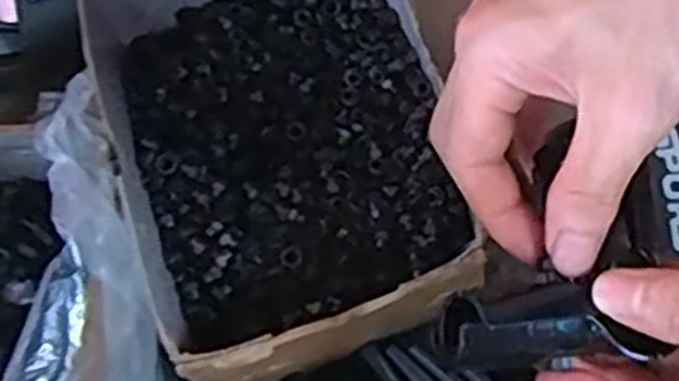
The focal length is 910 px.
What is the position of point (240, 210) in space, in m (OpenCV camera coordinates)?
(-0.047, 0.009, 0.447)

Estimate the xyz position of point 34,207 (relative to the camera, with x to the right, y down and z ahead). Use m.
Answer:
(-0.162, 0.008, 0.506)

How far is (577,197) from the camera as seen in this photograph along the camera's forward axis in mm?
290

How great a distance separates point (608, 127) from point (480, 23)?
0.168 ft

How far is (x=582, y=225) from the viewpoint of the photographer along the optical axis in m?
0.29

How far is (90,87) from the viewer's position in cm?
43.6

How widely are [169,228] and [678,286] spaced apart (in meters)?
0.25

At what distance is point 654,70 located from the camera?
0.26m

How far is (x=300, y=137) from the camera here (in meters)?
0.47

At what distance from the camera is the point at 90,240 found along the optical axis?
0.39m

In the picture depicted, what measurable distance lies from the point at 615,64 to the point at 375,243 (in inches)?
7.47

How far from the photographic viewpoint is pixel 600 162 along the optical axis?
0.28 metres

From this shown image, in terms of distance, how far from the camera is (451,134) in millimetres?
300

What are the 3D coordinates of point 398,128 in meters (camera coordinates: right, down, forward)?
(0.030, -0.031, 0.450)

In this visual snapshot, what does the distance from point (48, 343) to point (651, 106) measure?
0.754ft

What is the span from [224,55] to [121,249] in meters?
0.14

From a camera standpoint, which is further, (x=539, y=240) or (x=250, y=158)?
(x=250, y=158)

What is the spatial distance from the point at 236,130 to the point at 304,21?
69mm

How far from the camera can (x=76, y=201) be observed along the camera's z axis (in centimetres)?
38.9

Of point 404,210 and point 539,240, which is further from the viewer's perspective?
point 404,210
